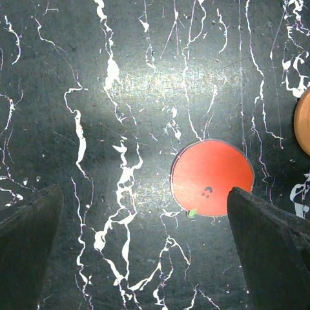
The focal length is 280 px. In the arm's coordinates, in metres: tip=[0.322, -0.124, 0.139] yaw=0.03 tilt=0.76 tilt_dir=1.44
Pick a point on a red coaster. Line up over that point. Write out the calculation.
Red coaster: at (211, 178)
Spot straight below the gripper: (126, 159)
Error right in the picture ≈ 0.085 m
Error up in the picture ≈ -0.021 m
Picture right, in the arm's axes = (cos(yaw), sin(yaw)) = (cos(0.03), sin(0.03)) = (1.000, 0.030)
Picture up, in the arm's axes = (-sin(yaw), cos(yaw)) = (-0.030, 1.000)
Move = error right * picture right + error up * picture up = 0.085 * (1.000, 0.030) + (-0.021) * (-0.030, 1.000) = (0.086, -0.018) m
New position = tip + move = (0.322, -0.124) + (0.086, -0.018) = (0.408, -0.142) m
Length of the move = sqrt(0.086^2 + (-0.018)^2) = 0.088 m
Lined up before the move (within 0.02 m)? 0.088 >= 0.02, so no
